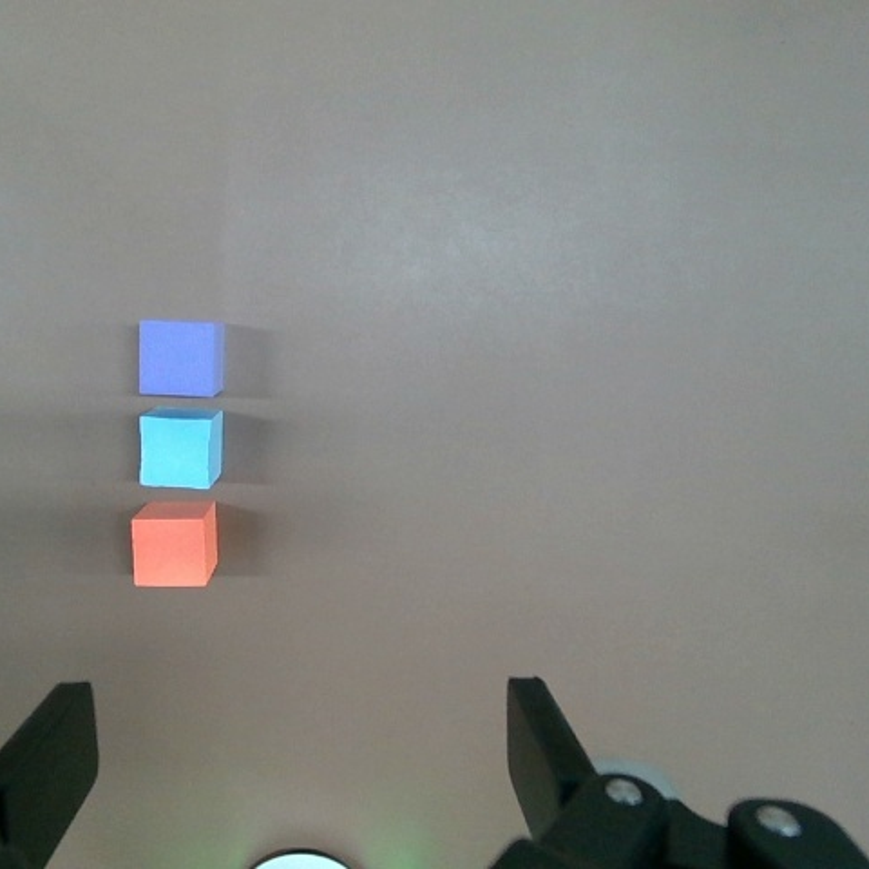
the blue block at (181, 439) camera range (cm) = 58.5
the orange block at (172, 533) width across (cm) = 7.1
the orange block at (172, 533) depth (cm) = 60.3
